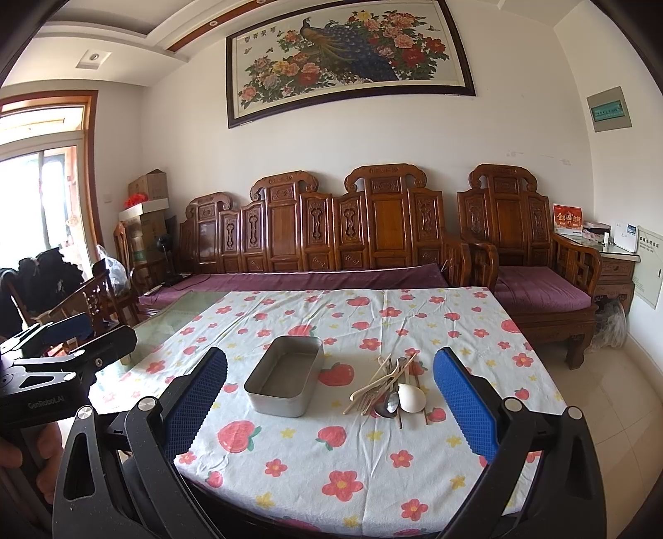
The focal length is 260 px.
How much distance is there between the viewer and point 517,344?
50.3 centimetres

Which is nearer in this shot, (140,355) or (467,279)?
(140,355)

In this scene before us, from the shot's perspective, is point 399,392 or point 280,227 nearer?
point 399,392

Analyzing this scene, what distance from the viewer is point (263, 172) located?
1.699m

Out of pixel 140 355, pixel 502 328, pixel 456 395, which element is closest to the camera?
pixel 456 395

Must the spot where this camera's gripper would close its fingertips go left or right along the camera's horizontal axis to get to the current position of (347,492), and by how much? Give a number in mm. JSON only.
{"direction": "right", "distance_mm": 23}

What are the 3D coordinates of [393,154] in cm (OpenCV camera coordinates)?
(39.8, -79.5, 144.6)

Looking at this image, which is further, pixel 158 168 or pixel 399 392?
pixel 158 168

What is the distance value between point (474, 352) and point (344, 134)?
1.494m

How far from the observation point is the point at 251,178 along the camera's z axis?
1.733 metres

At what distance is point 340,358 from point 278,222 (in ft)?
4.318

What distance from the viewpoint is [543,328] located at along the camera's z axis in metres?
0.824

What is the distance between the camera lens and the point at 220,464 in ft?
1.027

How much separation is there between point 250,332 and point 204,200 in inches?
61.89

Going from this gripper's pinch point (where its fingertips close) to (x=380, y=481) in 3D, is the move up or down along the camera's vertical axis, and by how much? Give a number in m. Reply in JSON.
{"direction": "down", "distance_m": 0.252}

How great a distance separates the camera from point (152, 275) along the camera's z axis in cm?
167.3

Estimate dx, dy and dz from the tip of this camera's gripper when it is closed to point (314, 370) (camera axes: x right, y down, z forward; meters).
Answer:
(-0.033, 0.147, 0.366)

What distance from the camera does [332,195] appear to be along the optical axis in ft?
5.207

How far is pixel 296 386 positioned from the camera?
505 mm

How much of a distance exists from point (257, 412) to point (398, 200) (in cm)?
139.1

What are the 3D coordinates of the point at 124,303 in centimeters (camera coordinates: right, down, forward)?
(-157.8, 18.3, 149.2)

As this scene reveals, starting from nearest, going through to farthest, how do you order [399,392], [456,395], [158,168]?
1. [456,395]
2. [399,392]
3. [158,168]

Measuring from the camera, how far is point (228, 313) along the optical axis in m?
0.894

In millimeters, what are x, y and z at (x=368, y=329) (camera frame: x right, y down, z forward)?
(105, 139, 696)

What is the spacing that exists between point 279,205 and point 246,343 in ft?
4.007

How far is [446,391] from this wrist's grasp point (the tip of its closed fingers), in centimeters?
6.1

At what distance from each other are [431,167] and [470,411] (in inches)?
64.57
